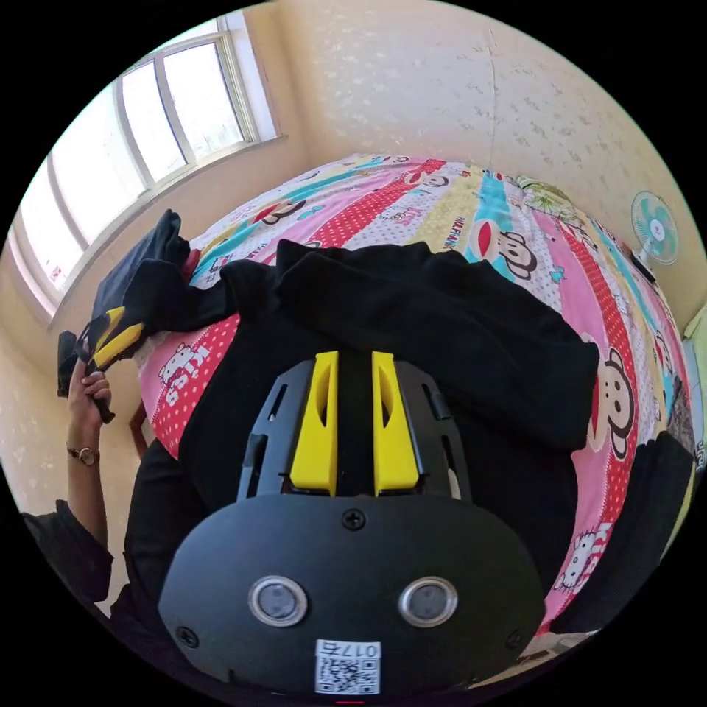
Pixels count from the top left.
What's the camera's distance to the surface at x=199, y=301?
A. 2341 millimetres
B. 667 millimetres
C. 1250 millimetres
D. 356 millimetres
D.
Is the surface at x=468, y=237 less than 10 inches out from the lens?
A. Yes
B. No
B.
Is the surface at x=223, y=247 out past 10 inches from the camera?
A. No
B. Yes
B.
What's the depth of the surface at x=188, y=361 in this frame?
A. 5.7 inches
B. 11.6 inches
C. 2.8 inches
B.
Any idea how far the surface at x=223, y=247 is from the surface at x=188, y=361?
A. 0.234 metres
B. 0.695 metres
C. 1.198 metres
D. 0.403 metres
D.
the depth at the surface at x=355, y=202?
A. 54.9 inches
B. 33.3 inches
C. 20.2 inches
C.
